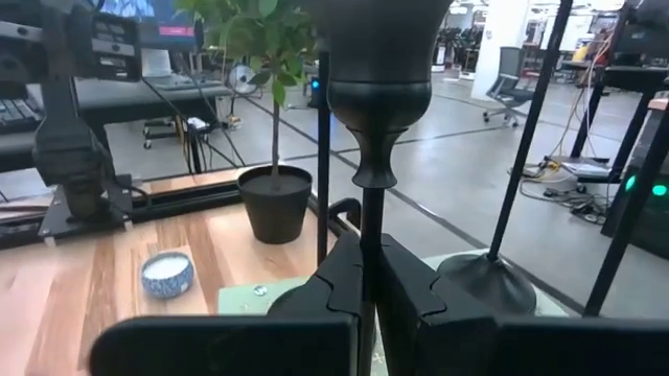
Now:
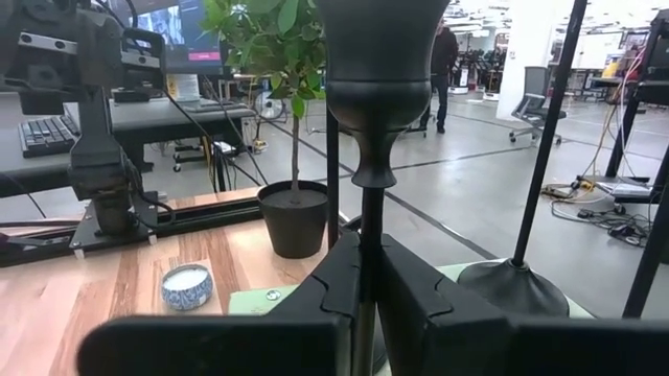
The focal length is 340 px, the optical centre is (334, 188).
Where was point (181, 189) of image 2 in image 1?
[153, 167]
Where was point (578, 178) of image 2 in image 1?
[545, 158]
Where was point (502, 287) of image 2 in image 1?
[479, 280]
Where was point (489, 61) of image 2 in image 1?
[466, 39]
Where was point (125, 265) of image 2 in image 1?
[101, 253]
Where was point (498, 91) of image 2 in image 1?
[473, 70]
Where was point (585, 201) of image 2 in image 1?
[551, 180]
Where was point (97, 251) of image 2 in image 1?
[69, 238]
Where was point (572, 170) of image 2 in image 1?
[540, 151]
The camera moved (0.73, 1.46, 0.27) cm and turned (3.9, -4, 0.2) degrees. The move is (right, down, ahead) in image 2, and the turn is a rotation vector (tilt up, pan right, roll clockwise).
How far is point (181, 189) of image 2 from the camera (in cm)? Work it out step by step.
Match in image 1: (153, 167)
Lens distortion: small
Corrected for the turn = (153, 167) rotated by (-3.9, 4, -0.2) degrees = (183, 191)
Parallax in x = 183 − 181 = 2 px, too small to triangulate
Depth by eye ≈ 298.4 cm
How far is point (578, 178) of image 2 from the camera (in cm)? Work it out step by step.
Match in image 1: (545, 158)
Lens distortion: small
Corrected for the turn = (545, 158) rotated by (-3.9, 4, -0.2) degrees = (578, 180)
Parallax in y = 180 − 178 = 2 px, too small to triangulate
Depth by eye ≈ 327.2 cm
